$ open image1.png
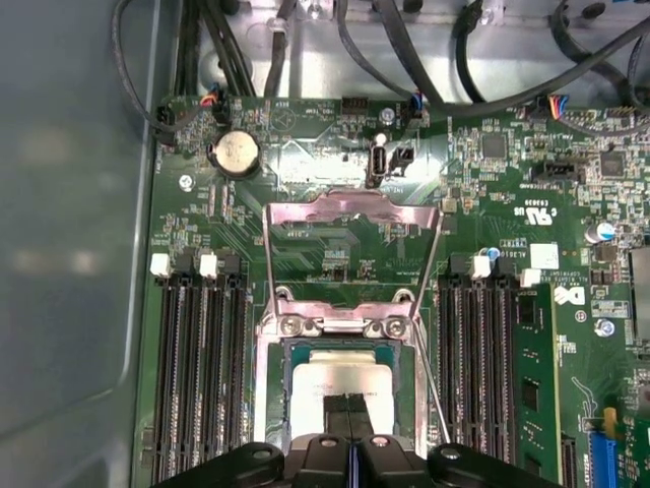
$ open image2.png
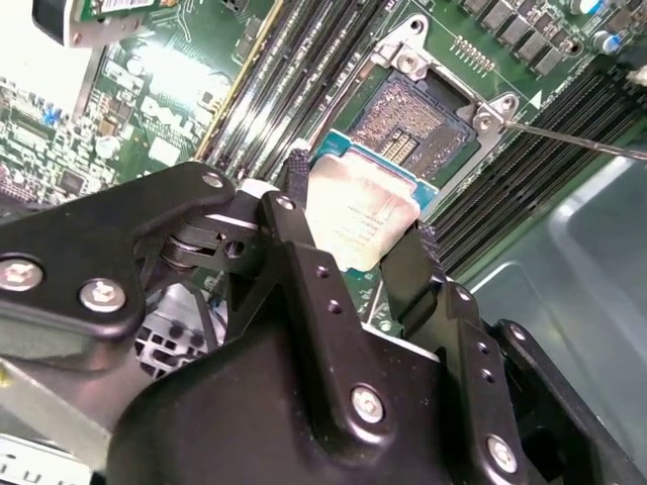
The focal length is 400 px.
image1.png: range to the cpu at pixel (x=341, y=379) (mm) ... 171
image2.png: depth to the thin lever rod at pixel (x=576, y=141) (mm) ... 145
